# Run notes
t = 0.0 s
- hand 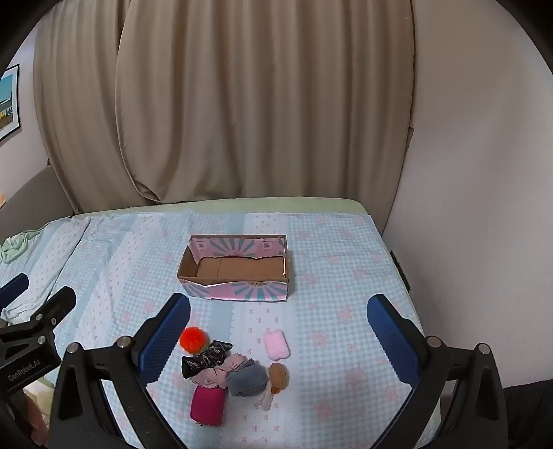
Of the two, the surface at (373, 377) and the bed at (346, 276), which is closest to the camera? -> the surface at (373, 377)
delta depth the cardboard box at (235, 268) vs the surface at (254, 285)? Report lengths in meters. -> approx. 0.132 m
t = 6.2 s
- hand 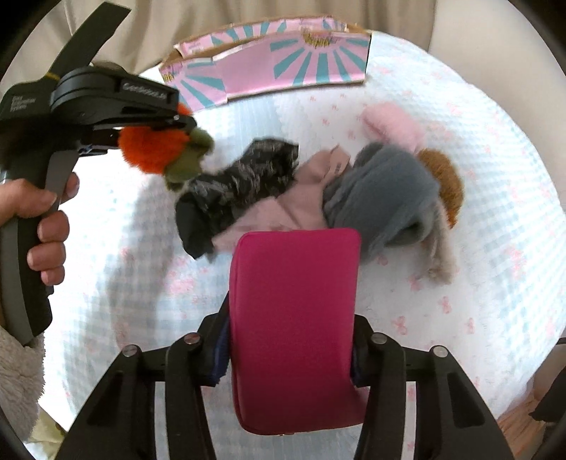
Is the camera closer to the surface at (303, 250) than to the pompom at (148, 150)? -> yes
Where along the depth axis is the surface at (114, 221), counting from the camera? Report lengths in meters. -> approx. 0.232 m
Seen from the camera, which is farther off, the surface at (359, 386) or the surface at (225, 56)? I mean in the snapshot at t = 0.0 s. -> the surface at (225, 56)
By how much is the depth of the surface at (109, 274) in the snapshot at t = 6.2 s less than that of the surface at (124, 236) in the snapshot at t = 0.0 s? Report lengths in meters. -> 0.626 m
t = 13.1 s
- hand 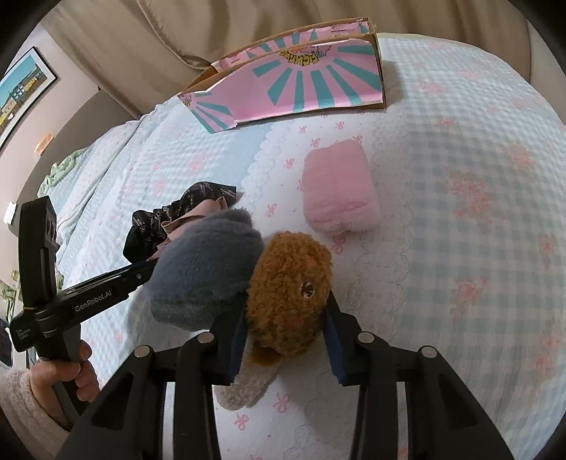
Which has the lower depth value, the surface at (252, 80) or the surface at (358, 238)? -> the surface at (358, 238)
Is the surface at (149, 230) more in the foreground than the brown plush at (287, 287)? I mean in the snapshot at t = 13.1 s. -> no
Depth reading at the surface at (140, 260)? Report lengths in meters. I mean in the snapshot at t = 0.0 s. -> approx. 0.721 m
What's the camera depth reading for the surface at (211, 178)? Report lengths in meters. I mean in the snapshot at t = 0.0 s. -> approx. 0.983 m
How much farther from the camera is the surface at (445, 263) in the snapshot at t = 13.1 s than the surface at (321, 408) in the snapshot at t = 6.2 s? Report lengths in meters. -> 0.053 m
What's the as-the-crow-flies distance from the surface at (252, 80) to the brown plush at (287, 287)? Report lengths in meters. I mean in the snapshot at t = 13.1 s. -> approx. 0.267 m
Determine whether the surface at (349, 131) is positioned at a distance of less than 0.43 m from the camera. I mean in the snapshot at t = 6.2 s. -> yes
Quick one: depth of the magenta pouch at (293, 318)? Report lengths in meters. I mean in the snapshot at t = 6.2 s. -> approx. 0.079 m
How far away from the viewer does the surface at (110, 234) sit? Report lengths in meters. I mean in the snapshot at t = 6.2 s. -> approx. 0.223 m
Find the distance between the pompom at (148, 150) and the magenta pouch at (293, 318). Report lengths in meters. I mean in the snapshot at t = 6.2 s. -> approx. 0.163 m
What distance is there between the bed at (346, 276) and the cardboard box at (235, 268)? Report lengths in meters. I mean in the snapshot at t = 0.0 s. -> approx. 0.367 m
